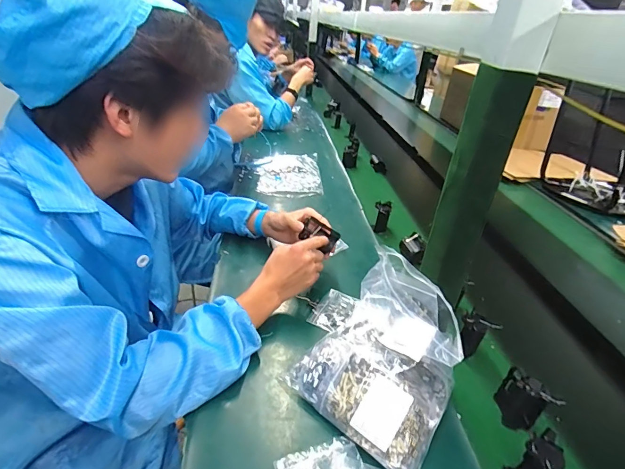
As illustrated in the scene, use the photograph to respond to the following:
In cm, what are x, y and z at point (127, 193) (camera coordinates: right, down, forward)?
(-30.8, -6.9, 62.1)

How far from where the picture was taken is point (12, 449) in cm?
57.0

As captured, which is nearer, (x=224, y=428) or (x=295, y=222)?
(x=224, y=428)

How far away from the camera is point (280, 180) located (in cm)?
114.9

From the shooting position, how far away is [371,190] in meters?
1.125

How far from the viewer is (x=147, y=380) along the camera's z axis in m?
0.460

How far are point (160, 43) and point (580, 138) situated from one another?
1.902 m

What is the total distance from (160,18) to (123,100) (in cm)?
10.5

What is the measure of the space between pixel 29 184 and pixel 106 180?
0.089 metres

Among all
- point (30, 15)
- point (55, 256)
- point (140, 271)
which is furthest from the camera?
point (140, 271)

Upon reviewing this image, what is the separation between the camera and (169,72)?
44.8cm

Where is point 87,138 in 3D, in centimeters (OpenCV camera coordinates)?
(-28.3, -12.0, 47.0)

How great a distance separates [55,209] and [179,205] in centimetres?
35.6

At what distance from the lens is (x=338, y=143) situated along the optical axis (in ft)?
5.226

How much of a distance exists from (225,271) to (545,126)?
156.3cm

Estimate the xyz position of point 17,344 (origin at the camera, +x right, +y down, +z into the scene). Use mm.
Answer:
(-309, 115, 390)

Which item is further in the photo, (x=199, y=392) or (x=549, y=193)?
(x=549, y=193)

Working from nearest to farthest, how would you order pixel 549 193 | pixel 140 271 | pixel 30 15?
pixel 30 15, pixel 140 271, pixel 549 193

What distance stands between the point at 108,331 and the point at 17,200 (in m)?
0.184

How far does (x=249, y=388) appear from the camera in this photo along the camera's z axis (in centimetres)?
51.2

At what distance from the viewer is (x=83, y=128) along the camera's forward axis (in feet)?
1.516

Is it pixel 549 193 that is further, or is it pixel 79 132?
pixel 549 193

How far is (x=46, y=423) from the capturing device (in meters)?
0.584
